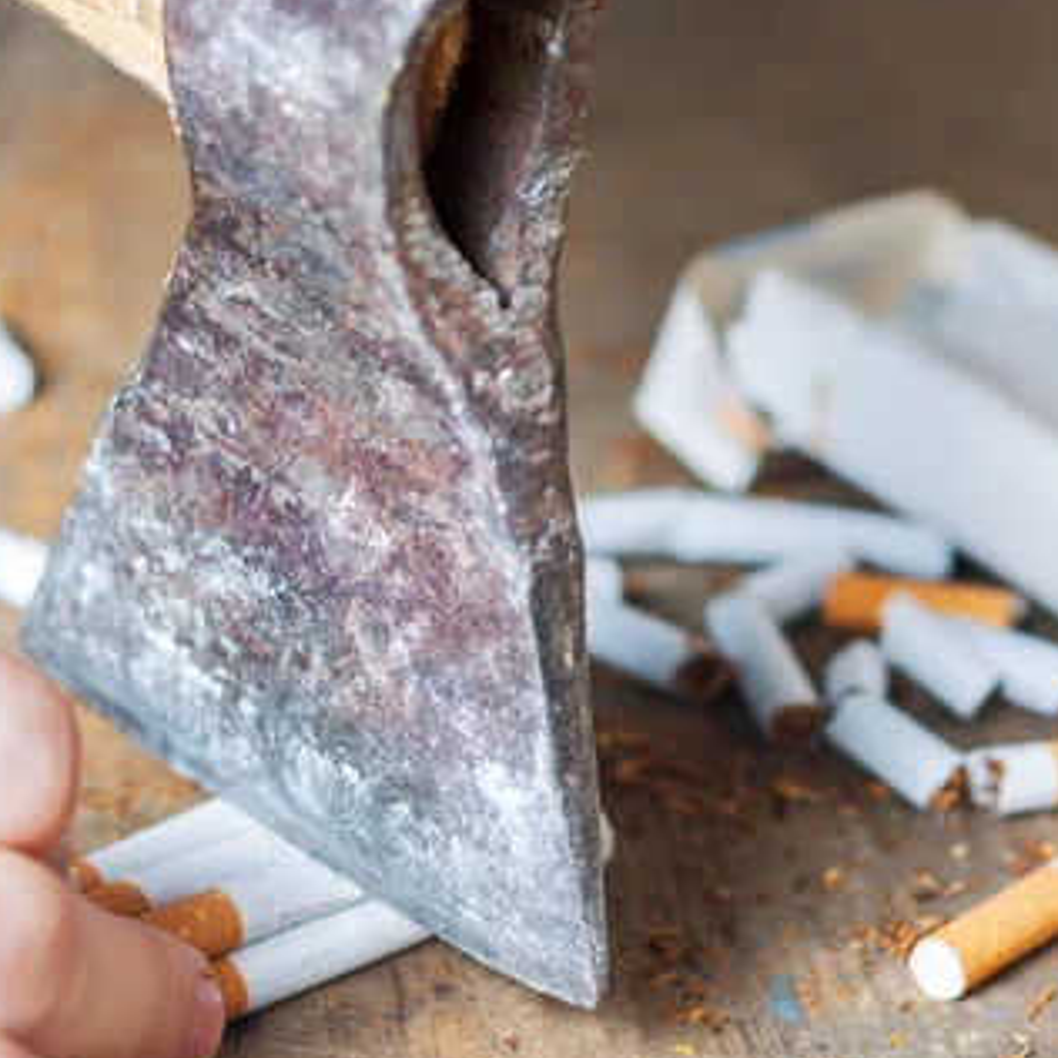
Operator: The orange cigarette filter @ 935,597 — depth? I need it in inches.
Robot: 21.3 in
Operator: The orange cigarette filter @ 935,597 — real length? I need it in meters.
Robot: 0.030 m
